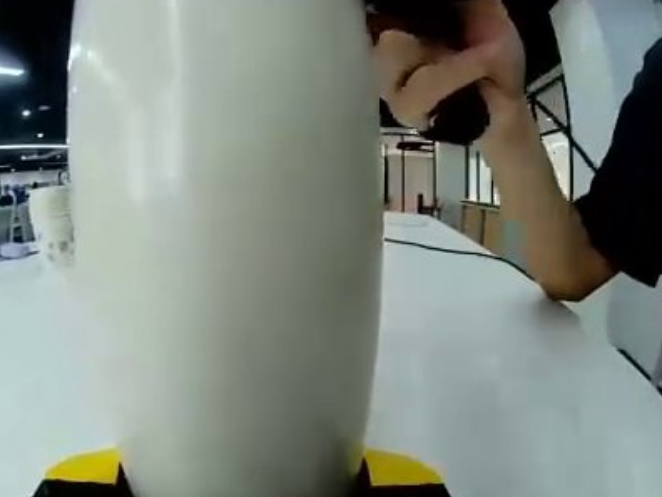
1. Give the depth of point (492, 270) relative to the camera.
0.467 metres
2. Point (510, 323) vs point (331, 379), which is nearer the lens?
point (331, 379)
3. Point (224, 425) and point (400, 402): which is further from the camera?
point (400, 402)
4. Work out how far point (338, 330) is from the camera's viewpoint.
0.064 metres
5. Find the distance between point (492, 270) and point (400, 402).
0.357 metres
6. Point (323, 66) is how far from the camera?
0.057 metres
